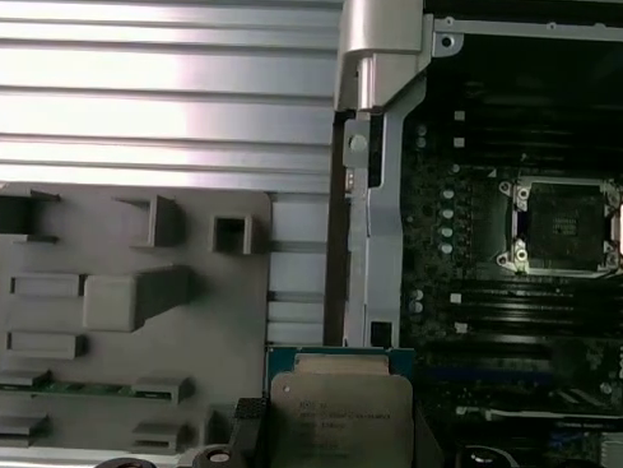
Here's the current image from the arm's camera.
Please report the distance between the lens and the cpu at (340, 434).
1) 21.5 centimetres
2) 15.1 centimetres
2
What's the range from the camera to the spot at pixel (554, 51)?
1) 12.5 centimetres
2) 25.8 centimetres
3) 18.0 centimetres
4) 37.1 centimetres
2
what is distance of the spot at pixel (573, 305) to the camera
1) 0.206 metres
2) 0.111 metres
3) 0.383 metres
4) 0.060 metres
3
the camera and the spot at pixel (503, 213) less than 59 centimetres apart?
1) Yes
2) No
1
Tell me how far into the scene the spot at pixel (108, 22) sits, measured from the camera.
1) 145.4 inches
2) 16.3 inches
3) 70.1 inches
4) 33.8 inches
2
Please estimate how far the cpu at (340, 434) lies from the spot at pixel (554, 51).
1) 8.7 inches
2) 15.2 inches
1
